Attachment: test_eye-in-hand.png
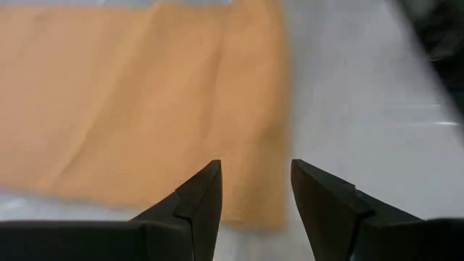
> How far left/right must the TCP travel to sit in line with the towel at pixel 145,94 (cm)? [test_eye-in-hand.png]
Approximately 9.6cm to the left.
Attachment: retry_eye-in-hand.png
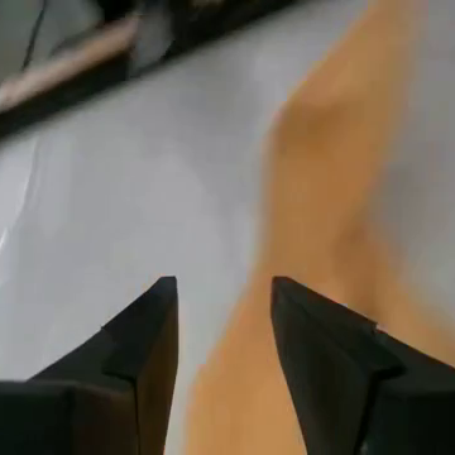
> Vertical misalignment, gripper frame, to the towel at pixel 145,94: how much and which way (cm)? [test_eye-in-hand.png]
Offset is 1.3cm up.
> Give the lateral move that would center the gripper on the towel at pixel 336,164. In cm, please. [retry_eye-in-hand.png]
Roughly 11.5cm to the right.
